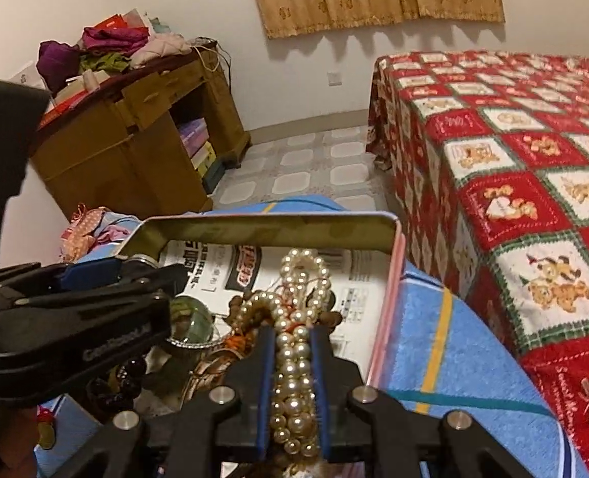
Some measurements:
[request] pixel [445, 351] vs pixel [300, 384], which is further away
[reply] Pixel [445, 351].
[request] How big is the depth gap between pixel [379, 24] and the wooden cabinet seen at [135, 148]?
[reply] 507 mm.
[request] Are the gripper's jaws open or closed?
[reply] The jaws are closed around something.
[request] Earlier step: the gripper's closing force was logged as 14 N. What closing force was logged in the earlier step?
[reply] The logged closing force was 14 N.
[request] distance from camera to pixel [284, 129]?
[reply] 2060 mm.
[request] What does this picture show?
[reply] A black gripper holds a string of pearl-like beads over an open tin of jewellery in a bedroom with a patchwork-covered bed and a cluttered wooden desk.
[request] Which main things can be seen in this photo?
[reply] Gripper, beads, tin, newspaper, bed, desk, curtain, clothes
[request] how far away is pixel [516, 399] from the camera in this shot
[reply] 103 mm.
